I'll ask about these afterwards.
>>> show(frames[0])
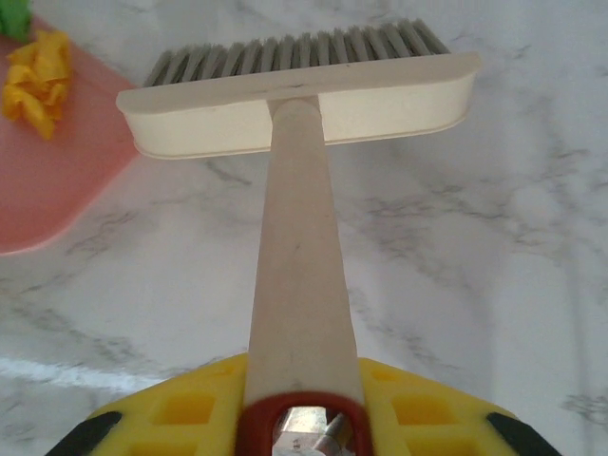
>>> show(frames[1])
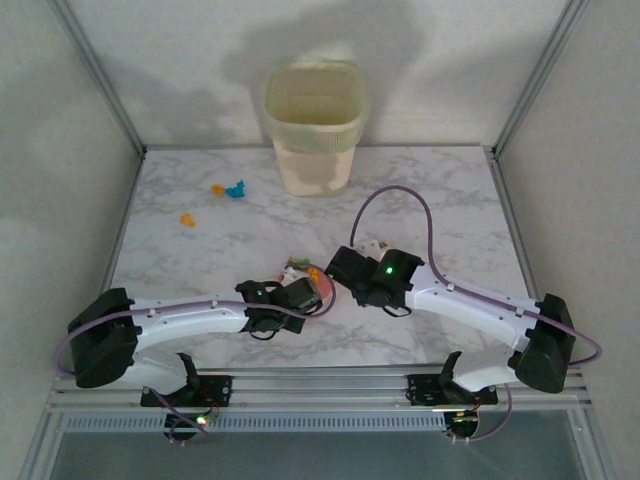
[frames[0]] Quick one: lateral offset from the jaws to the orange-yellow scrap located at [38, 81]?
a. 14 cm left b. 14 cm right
a

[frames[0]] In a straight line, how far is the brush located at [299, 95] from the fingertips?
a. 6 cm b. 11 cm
b

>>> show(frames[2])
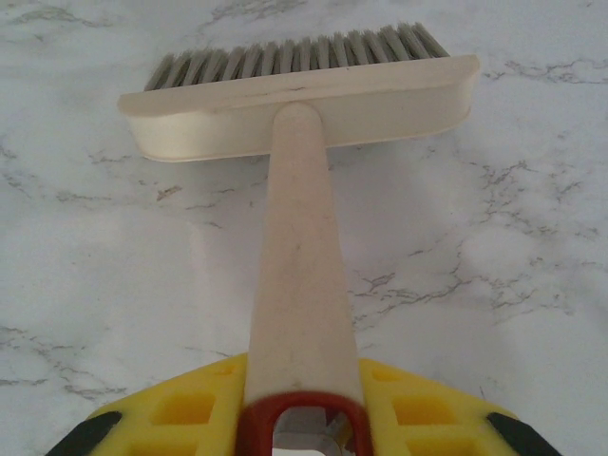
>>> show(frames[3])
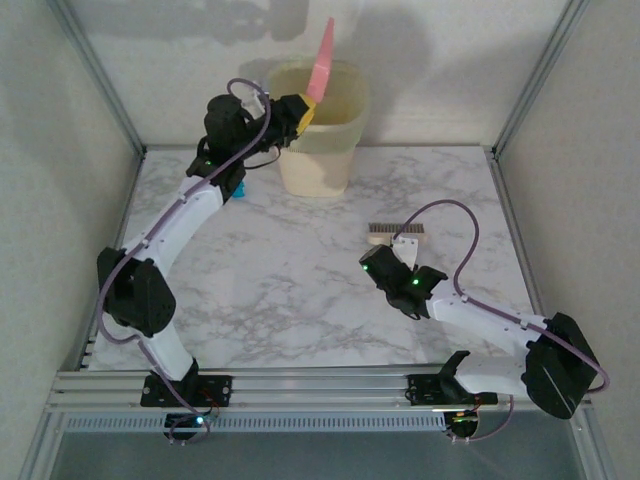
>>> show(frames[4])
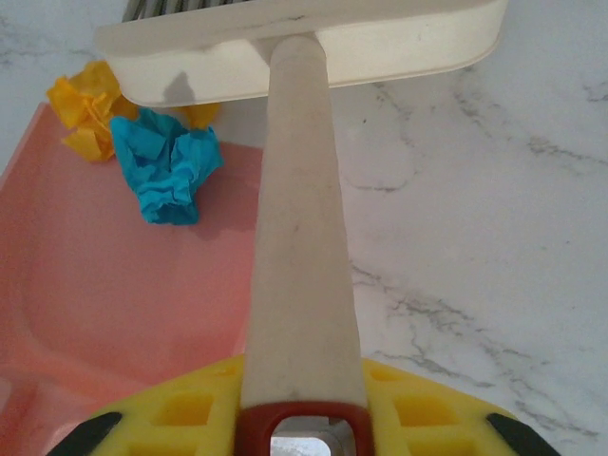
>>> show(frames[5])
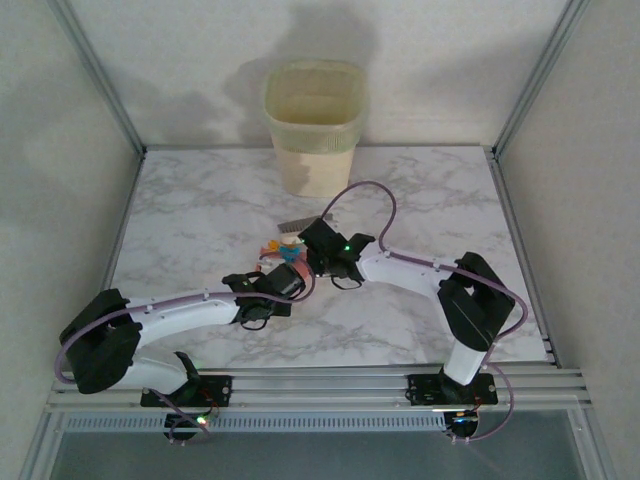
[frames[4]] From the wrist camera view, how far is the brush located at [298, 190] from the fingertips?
5 cm

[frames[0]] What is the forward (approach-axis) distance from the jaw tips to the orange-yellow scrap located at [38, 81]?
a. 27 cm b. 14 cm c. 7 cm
b

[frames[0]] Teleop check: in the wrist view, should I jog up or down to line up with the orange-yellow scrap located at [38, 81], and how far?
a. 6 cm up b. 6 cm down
a

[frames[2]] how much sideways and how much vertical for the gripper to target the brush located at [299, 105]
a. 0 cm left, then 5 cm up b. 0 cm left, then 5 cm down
a

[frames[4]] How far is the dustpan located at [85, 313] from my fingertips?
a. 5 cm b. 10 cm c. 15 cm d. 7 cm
c

